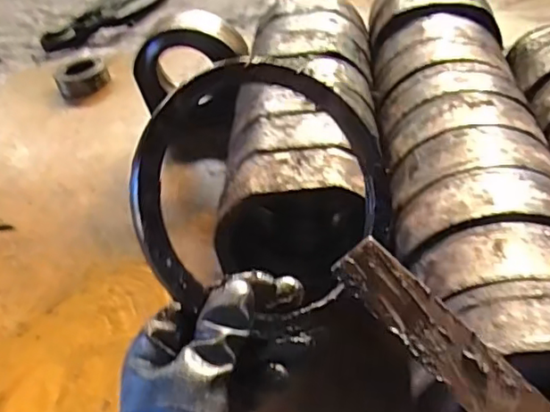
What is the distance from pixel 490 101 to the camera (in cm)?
103.5

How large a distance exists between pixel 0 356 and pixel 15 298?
14.0 cm

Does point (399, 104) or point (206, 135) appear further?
point (206, 135)

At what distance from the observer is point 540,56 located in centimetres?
126.6

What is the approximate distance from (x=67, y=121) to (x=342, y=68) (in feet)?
3.060

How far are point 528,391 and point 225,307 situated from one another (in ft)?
0.590

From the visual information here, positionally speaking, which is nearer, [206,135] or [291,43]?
[291,43]

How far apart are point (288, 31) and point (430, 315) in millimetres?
1088

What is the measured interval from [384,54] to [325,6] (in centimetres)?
23.5

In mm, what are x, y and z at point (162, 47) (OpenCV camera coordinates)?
(-295, -414, 1511)

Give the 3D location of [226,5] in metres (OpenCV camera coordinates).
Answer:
(-0.196, -0.808, 2.332)

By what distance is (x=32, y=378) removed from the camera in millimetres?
1096

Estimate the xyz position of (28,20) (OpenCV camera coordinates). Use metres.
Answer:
(-1.037, -0.779, 2.431)

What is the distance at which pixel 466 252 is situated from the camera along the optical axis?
0.794 meters

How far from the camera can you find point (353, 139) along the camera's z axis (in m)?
0.440

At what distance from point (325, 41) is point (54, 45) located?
140.0cm

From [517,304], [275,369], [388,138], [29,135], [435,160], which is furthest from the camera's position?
[29,135]

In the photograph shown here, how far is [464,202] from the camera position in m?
0.861

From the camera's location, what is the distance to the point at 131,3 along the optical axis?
2.565 meters

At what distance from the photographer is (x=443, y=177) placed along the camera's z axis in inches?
36.15

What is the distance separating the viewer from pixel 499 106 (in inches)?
40.35

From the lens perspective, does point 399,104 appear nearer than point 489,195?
No

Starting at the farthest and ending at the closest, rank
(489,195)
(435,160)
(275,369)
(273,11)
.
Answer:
(273,11) → (435,160) → (489,195) → (275,369)
